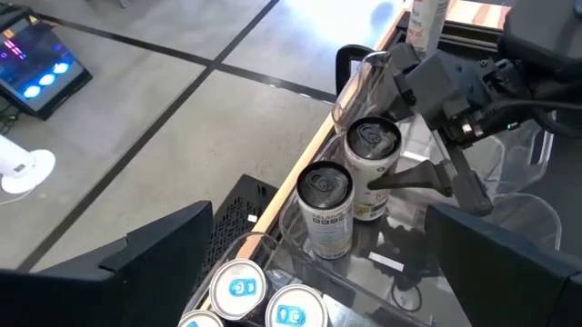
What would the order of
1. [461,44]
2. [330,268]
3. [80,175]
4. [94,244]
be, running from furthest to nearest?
[80,175] → [94,244] → [461,44] → [330,268]

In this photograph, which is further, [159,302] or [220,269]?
[220,269]

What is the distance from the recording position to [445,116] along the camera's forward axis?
0.236 meters

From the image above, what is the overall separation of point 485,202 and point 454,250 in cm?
18.0

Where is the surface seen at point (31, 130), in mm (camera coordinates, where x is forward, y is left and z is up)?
(1946, 1751, 244)

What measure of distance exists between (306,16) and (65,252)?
209.6 cm

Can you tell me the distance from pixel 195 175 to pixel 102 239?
530mm

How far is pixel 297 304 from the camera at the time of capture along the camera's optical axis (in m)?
0.250

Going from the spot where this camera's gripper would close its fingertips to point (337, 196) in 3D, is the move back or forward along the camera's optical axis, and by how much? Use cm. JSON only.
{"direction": "forward", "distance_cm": 17.0}

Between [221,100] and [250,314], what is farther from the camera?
[221,100]

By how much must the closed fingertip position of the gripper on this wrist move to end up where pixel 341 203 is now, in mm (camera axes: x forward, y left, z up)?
(165, -35, -16)

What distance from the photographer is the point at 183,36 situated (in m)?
2.268

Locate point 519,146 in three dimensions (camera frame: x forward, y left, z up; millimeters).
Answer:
(427, -331, 30)

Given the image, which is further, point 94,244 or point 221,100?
point 221,100

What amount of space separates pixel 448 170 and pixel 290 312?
0.612ft

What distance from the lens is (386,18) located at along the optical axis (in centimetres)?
206.6

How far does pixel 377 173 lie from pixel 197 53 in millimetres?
2158

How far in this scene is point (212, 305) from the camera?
0.258 m

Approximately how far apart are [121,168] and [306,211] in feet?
5.476

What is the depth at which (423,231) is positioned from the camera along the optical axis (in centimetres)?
40.5

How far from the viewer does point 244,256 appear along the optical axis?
1.334 feet

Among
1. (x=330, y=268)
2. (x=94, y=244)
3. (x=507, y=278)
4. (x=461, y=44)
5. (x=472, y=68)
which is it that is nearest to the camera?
(x=507, y=278)

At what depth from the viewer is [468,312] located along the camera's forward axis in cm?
8.5

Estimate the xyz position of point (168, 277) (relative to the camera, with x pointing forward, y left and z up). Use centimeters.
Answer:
(7.7, 3.3, -2.9)

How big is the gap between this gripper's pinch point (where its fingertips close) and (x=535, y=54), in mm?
195

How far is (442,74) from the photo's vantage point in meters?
0.220

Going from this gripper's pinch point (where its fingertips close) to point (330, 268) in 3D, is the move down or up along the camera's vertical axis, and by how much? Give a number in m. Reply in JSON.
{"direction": "down", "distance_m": 0.119}
